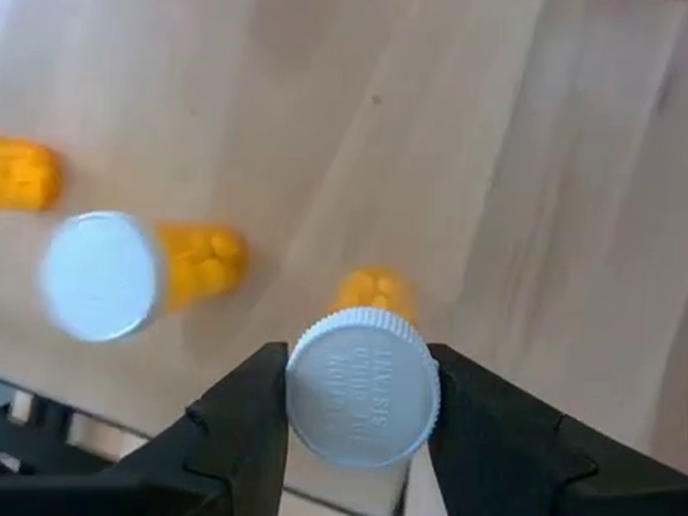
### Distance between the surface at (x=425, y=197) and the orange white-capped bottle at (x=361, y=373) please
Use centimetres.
7.9 centimetres.

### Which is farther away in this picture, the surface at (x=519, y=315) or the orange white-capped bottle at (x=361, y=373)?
The surface at (x=519, y=315).

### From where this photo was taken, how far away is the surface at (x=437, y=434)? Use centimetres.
9.3 centimetres.

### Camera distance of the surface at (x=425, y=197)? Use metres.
0.159 metres.

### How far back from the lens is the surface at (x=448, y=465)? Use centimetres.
8.9 centimetres.

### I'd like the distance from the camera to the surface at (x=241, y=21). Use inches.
6.5 inches.

